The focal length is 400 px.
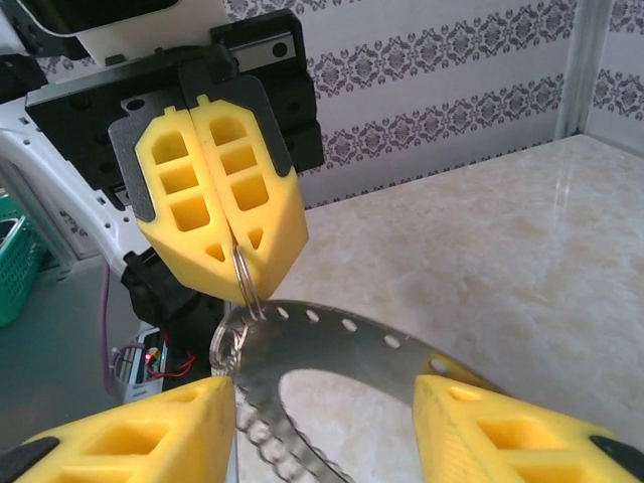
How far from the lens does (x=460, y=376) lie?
8.9 cm

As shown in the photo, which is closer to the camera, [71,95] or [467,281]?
[71,95]

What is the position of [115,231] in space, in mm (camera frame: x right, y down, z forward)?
(-208, -14, 395)

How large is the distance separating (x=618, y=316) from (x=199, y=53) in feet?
1.557

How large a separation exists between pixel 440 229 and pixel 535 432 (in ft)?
1.806

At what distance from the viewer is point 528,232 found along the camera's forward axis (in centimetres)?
55.4

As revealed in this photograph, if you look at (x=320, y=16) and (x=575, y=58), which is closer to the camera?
(x=320, y=16)

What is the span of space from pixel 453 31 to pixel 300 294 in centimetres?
52.0

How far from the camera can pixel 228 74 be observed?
13.5 cm

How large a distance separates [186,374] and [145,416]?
16.52 inches

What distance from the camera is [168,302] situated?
16.03 inches

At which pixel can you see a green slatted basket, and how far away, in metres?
(14, 264), 0.622 metres

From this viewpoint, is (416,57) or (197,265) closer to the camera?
(197,265)

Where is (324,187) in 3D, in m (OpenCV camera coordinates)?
(0.005, -0.114, 0.778)

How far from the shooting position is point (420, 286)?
509mm

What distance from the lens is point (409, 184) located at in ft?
2.383

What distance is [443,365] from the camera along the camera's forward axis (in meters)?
0.092

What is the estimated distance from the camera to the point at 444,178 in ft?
2.357
